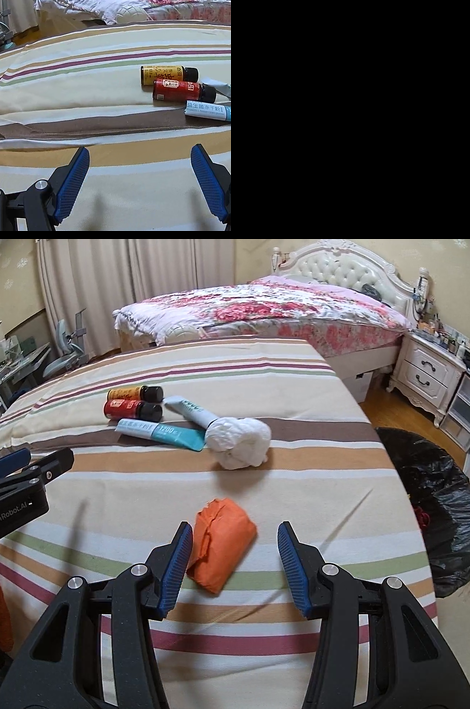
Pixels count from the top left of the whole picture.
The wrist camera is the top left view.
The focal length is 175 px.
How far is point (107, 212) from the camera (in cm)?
11.7
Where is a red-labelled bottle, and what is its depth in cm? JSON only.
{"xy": [182, 91], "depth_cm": 18.2}
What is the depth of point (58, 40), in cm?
33.0
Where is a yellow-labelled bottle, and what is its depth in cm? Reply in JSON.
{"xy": [167, 75], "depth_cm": 20.3}
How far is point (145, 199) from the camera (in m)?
0.125
